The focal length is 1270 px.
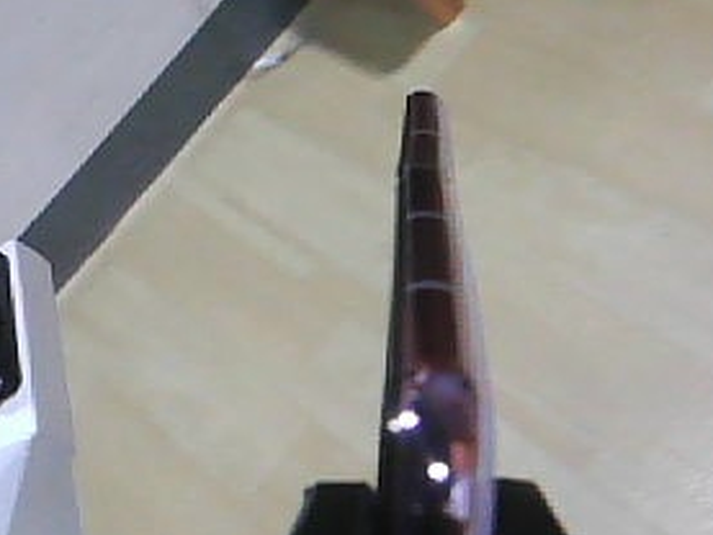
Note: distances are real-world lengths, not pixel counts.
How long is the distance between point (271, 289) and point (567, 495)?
0.471 metres

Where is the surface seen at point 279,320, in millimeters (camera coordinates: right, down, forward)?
(-88, 61, 1471)

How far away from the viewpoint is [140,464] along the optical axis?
1.457 m

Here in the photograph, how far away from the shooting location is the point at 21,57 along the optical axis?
1705 millimetres

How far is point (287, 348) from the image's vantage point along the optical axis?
1.444m

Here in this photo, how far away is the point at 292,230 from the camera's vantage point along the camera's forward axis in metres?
1.538

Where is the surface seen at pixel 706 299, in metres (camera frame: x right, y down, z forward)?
(0.339, 0.031, 1.221)

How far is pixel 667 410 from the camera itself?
3.887 feet

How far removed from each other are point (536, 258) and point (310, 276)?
284mm

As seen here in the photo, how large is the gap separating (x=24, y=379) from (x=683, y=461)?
0.798 metres

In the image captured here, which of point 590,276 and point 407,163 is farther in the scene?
point 590,276

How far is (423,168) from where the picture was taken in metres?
0.167

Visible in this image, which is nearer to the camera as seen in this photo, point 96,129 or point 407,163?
point 407,163

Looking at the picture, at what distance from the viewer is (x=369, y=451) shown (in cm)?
132.0

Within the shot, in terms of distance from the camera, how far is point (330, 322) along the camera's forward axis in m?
1.432

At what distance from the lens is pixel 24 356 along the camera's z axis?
49.7 cm

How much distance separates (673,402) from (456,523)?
44.72 inches

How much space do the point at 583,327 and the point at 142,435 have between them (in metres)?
0.530

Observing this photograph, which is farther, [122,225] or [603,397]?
[122,225]

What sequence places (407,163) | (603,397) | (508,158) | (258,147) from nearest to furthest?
(407,163) → (603,397) → (508,158) → (258,147)

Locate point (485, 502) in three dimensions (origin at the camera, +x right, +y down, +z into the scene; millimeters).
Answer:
(10, 18, 99)

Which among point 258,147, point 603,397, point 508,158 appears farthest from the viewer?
point 258,147

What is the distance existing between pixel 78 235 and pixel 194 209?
194 millimetres
